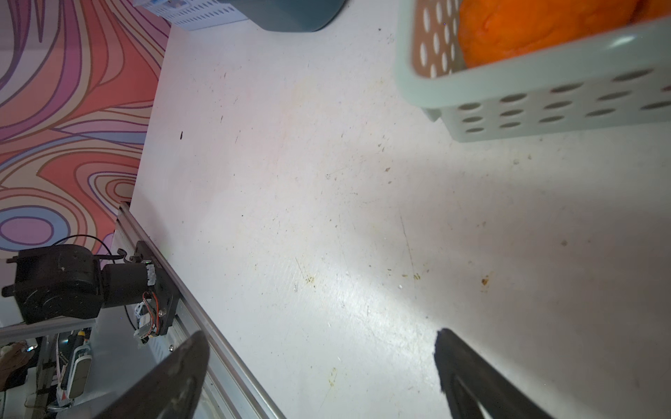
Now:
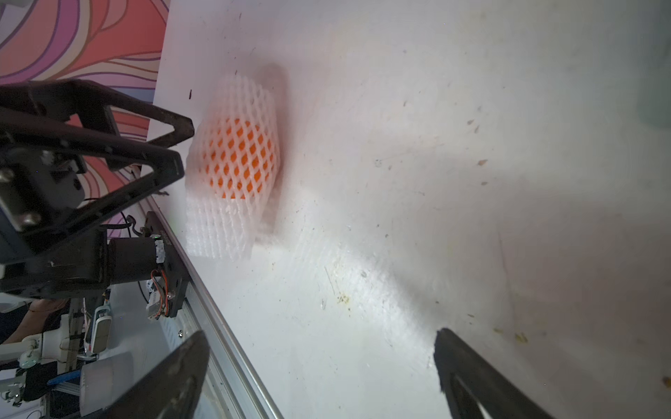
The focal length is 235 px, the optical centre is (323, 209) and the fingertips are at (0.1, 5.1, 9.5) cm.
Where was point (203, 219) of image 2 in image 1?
[192, 240]
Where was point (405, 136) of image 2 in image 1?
[343, 156]
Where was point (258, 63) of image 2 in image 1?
[240, 110]
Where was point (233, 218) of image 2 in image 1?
[220, 235]
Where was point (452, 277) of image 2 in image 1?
[377, 247]
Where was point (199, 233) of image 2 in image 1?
[188, 253]
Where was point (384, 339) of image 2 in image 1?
[339, 302]
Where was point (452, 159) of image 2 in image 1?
[371, 169]
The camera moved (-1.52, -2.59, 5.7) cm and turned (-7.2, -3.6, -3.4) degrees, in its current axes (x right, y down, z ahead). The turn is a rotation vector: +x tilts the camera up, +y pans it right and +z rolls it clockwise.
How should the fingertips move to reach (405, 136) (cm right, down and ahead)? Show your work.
Same point in image 1: (343, 156)
Lens distortion: small
With the camera's turn undone = (343, 156) rotated by (7.2, 3.6, 3.4) degrees = (363, 125)
Parallax in x = 363 - 405 = -42 px
Pixels from centre = 363 - 323 = 40 px
Depth = (focal length * move right - pixels from centre * move ahead) / parallax = (235 * (-1.52) - 40 * 5.7) / (-42) = (-357.2 - 228) / (-42) = -585.2 / (-42) = 13.9 cm
Right of the camera ≈ 4.8 cm
Down from the camera ≈ -4.0 cm
From the fingertips = (right, down, depth) - fingertips = (4.8, -4.0, 13.9) - (0.1, 5.1, 9.5) = (4.7, -9.1, 4.4) cm
Between the fingers? no
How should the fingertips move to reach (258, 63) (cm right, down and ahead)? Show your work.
Same point in image 1: (240, 110)
Lens distortion: small
With the camera's turn undone = (240, 110) rotated by (7.2, 3.6, 3.4) degrees = (259, 71)
Parallax in y = 71 - 63 = 8 px, too small to triangulate
Depth by eye ≈ 24.3 cm
Right of the camera ≈ -6.7 cm
Down from the camera ≈ -14.0 cm
From the fingertips = (right, down, depth) - fingertips = (-6.7, -14.0, 24.3) - (0.1, 5.1, 9.5) = (-6.8, -19.1, 14.8) cm
Between the fingers? no
